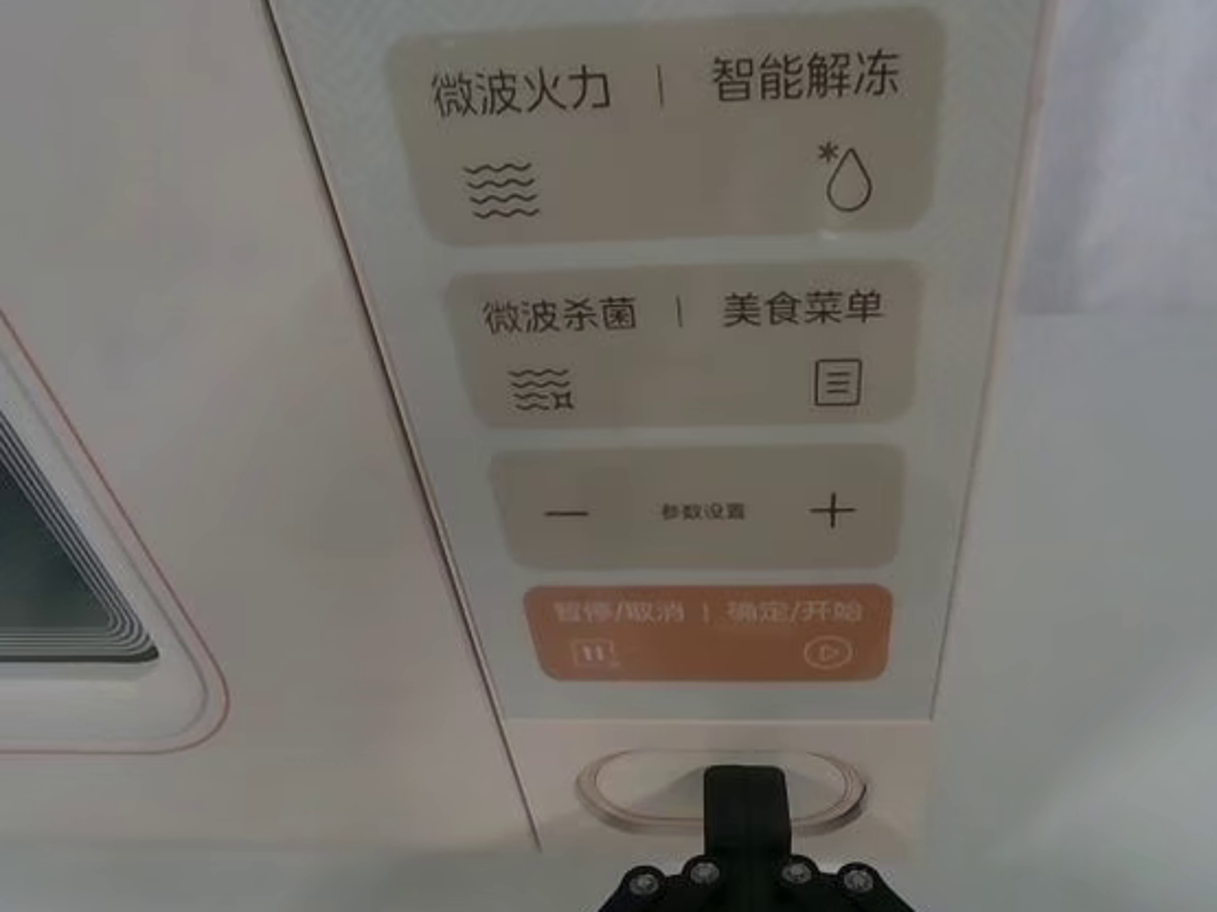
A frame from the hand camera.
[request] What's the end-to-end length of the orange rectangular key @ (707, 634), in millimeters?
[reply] 58 mm
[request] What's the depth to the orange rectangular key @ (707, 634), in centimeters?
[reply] 14.1 cm
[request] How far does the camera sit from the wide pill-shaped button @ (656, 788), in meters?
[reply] 0.169 m
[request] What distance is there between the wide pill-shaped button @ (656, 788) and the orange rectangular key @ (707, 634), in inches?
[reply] 1.8 in
